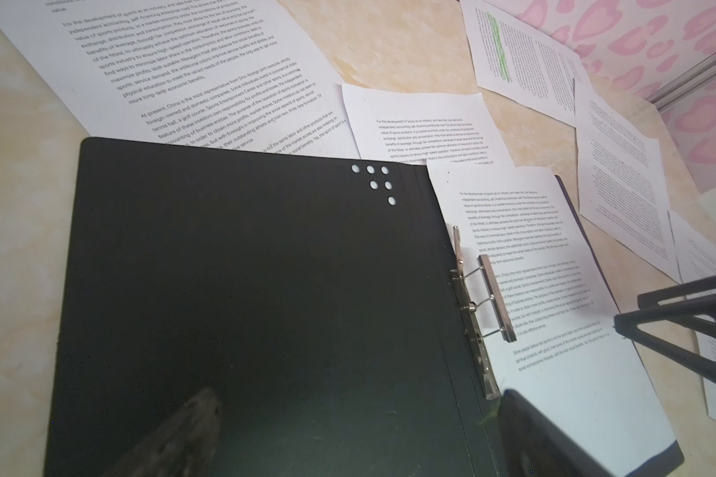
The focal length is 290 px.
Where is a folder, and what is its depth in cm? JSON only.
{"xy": [259, 283], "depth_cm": 19.5}
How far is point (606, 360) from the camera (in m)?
0.297
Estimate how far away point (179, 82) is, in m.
0.228
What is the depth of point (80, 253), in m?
0.164
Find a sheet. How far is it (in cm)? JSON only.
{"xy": [411, 128], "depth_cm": 31.1}
